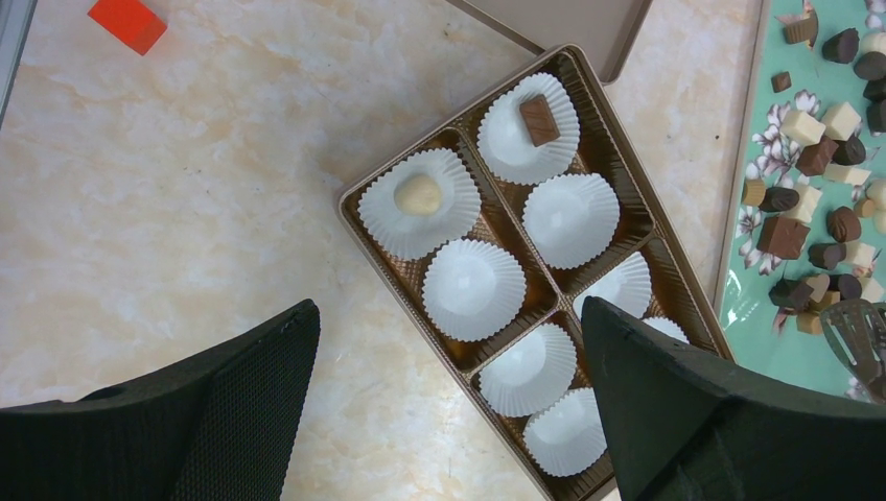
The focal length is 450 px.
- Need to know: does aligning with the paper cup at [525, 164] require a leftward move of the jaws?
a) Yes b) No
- b
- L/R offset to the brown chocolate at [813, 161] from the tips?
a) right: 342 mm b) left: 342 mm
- a
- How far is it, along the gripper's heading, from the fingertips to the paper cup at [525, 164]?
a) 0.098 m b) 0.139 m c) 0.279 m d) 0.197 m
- d
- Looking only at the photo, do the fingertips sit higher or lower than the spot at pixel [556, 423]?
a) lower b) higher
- b
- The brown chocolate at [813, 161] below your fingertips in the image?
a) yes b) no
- b
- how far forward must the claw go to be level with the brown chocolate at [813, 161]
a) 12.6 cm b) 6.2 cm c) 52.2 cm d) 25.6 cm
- d
